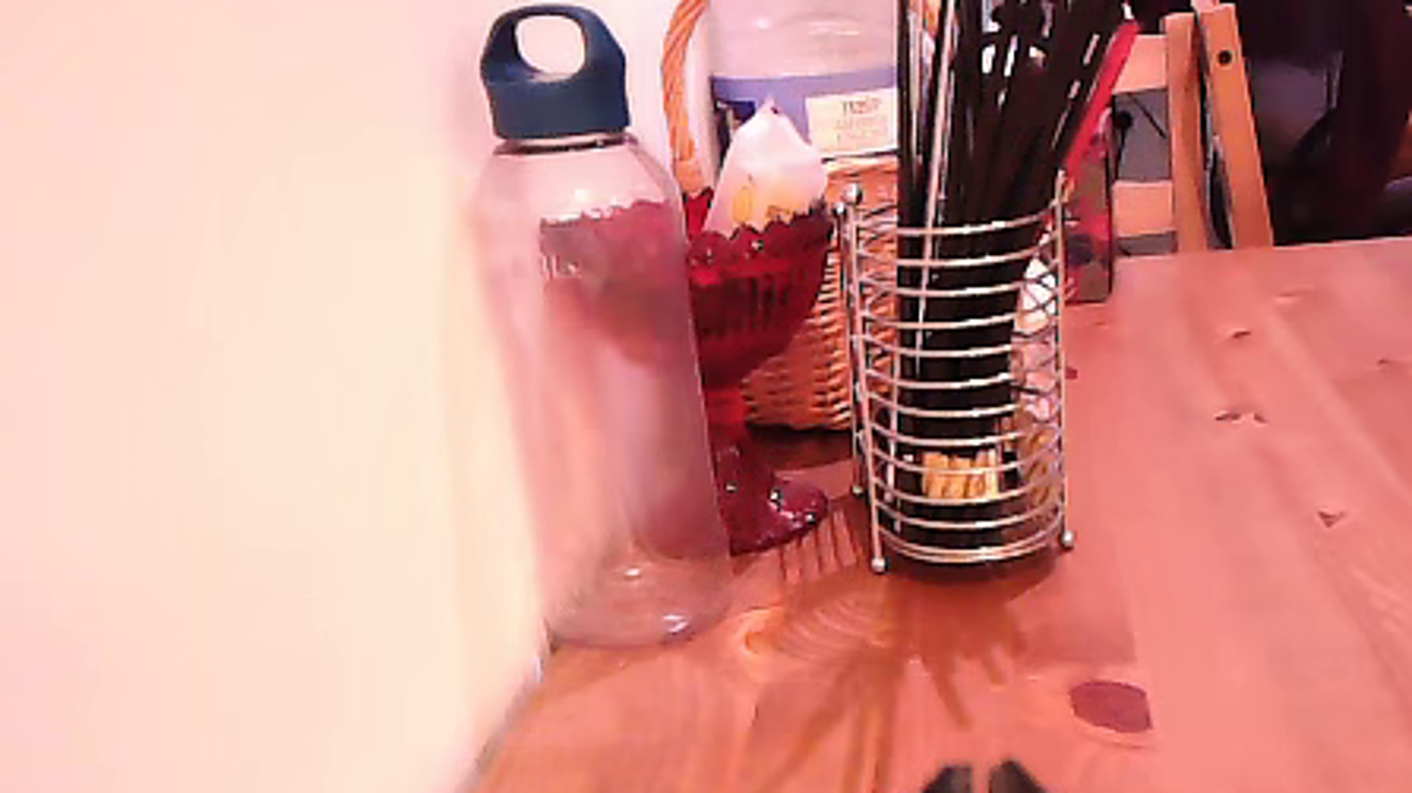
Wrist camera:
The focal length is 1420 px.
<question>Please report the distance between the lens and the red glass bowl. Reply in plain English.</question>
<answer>Depth: 65.7 centimeters.</answer>
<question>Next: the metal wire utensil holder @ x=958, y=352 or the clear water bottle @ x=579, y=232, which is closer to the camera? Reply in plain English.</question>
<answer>Going with the clear water bottle.</answer>
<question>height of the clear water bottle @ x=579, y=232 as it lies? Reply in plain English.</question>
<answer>Its top is 23.3 centimeters up.</answer>
